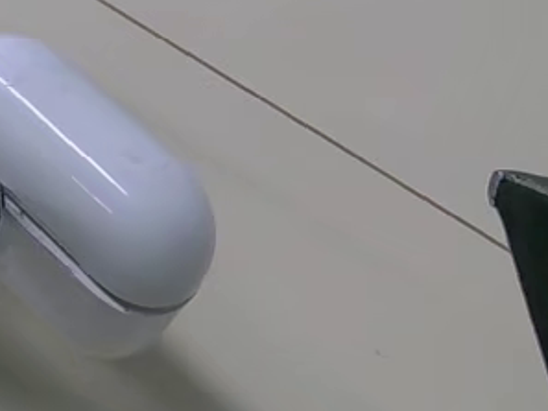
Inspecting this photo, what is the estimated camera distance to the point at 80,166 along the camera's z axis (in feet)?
0.32

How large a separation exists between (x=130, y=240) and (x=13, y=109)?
0.088 feet

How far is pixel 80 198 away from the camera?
0.10m

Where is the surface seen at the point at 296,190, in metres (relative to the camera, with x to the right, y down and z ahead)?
(0.009, -0.007, 0.304)

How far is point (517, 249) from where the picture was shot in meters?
0.10

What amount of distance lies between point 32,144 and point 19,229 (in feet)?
0.04

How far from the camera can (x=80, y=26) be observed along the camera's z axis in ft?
1.20

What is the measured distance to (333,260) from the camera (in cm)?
28.1

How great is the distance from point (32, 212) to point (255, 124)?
23.4 cm

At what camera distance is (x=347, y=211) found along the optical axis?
300mm

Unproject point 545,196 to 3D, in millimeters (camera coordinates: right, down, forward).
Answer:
(33, -1, 94)

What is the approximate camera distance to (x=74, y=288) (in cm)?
10.3

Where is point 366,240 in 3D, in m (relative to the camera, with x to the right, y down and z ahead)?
(0.035, 0.013, 0.290)

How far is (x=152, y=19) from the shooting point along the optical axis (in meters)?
0.38

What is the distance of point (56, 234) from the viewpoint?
0.328 ft
